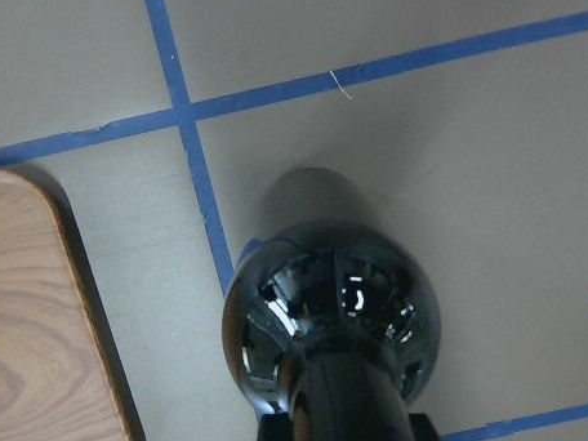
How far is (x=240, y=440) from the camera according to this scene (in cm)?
38.0

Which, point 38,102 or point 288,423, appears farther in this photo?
point 38,102

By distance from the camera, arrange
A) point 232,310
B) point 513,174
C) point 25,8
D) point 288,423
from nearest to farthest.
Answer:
point 288,423 < point 232,310 < point 25,8 < point 513,174

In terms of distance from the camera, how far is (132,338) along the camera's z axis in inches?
14.28

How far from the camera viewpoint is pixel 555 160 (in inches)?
13.55

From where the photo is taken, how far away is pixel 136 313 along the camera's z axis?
359 millimetres

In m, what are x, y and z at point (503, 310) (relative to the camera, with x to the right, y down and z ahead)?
(0.129, 0.055, 0.364)

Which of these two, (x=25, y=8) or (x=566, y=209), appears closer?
(x=25, y=8)

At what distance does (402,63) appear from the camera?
1.083 feet

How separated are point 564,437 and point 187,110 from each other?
0.316 meters

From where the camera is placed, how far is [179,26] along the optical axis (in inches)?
12.72

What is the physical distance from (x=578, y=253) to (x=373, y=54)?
0.563 ft

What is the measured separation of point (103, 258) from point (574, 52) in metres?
0.292

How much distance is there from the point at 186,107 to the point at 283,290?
0.603 ft

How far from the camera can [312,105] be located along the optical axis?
1.096ft

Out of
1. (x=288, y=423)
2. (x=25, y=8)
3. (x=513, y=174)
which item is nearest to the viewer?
(x=288, y=423)

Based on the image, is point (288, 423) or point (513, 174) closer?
point (288, 423)

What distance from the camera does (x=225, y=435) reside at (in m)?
0.379

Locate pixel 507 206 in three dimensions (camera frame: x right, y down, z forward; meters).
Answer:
(0.126, -0.008, 0.350)

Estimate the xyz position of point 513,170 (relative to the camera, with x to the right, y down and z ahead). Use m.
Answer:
(0.127, -0.029, 0.345)

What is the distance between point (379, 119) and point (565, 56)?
0.355ft

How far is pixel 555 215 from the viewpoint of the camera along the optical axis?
0.352m

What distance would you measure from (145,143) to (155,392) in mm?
154
